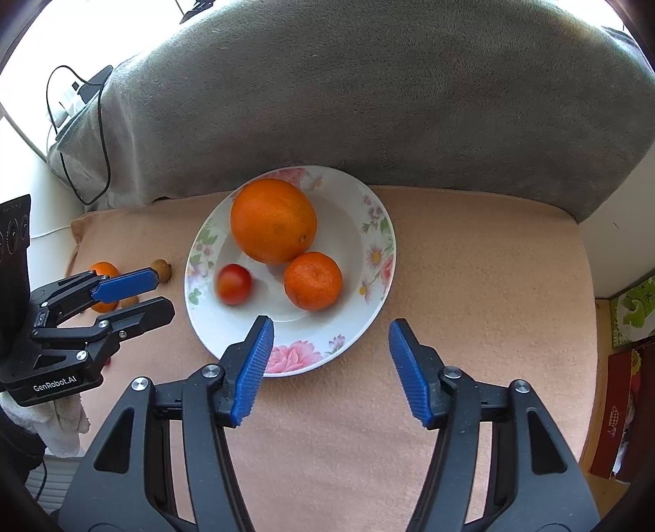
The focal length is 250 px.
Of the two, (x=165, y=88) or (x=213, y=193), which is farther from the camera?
(x=213, y=193)

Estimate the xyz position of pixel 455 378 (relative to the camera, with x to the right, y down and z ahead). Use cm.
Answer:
(4.2, 4.0, 6.9)

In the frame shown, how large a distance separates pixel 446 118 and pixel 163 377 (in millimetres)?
327

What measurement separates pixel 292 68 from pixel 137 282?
7.19 inches

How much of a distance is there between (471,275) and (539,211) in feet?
0.33

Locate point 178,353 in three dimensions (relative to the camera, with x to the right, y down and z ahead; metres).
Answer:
(-0.148, 0.094, 0.202)

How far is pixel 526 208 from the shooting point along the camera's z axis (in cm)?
17.2

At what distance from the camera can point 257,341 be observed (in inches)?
3.74

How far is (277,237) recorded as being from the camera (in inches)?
6.47

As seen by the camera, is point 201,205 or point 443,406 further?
point 201,205

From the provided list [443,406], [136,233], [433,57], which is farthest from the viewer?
[136,233]

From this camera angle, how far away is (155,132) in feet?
0.51

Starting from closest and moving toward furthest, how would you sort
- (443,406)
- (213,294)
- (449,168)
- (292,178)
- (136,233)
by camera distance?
(443,406), (449,168), (213,294), (292,178), (136,233)

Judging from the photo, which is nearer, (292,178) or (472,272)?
(472,272)

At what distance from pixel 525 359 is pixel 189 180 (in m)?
0.34

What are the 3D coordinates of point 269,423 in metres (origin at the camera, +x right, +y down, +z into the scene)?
(-0.045, 0.127, 0.159)

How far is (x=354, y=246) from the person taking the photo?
0.623ft

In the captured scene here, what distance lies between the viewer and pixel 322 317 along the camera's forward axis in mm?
174

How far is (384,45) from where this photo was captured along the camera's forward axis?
3.69 inches

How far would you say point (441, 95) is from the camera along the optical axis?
0.12 metres

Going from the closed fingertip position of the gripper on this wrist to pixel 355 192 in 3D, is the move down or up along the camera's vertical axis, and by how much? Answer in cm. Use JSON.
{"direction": "up", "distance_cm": 8.9}

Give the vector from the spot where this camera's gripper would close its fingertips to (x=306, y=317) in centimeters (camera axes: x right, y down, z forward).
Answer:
(-1.8, 0.7, 5.3)

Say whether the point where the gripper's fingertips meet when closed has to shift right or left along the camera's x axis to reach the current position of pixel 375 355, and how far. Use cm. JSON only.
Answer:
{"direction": "right", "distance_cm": 3.2}

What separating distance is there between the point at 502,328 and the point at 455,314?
0.133 feet

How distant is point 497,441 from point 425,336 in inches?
4.45

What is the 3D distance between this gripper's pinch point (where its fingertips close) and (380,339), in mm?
59

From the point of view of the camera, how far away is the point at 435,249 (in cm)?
18.5
